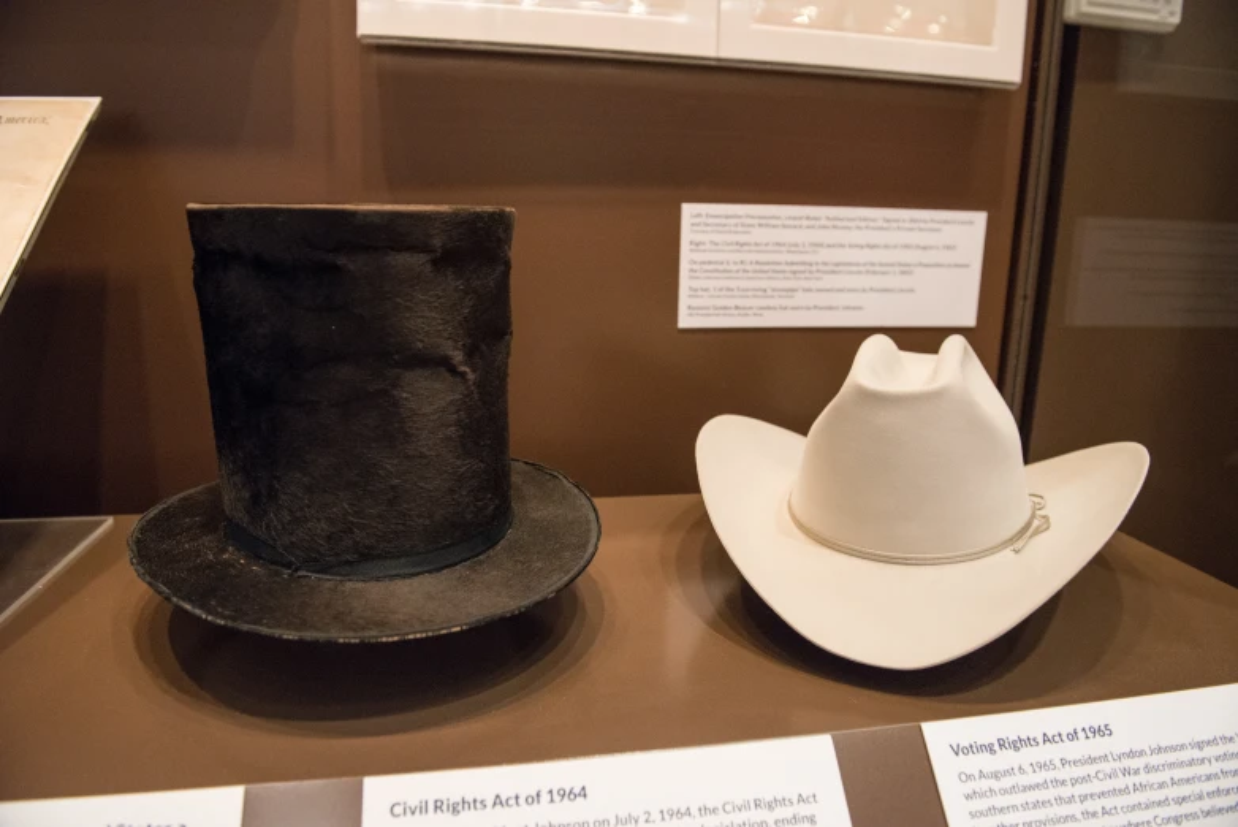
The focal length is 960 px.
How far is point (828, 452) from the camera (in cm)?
68.0
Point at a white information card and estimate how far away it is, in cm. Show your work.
Position in the image: (627, 792)
Opposite edges: (366, 802), (841, 783)
Size in pixels = √((841 − 366)² + (802 − 783)²) = 475 px
Real size ≈ 25.3 cm
Distance from the camera = focal length × real size / size in pixels = 960 × 25.3 / 475 = 51.1 cm
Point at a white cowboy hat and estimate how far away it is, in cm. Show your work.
Position in the image: (909, 510)
Opposite edges: (706, 507), (1127, 507)
Size in pixels = 1127 − 706 = 421 px
Real size ≈ 29.4 cm
Distance from the camera = focal length × real size / size in pixels = 960 × 29.4 / 421 = 67.0 cm
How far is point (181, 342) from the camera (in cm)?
83.0
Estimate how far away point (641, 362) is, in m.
0.910
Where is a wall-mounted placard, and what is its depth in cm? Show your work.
Position in the image: (828, 265)
Opposite edges: (679, 265), (977, 268)
Size in pixels = √((977 − 679)² + (268 − 265)²) = 298 px
Real size ≈ 28.6 cm
Distance from the camera = focal length × real size / size in pixels = 960 × 28.6 / 298 = 92.1 cm
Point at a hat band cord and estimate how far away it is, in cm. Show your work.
Position in the image: (374, 564)
Opposite edges: (228, 539), (504, 536)
Size in pixels = √((504 − 228)² + (539 − 536)²) = 276 px
Real size ≈ 17.7 cm
Distance from the camera = focal length × real size / size in pixels = 960 × 17.7 / 276 = 61.6 cm
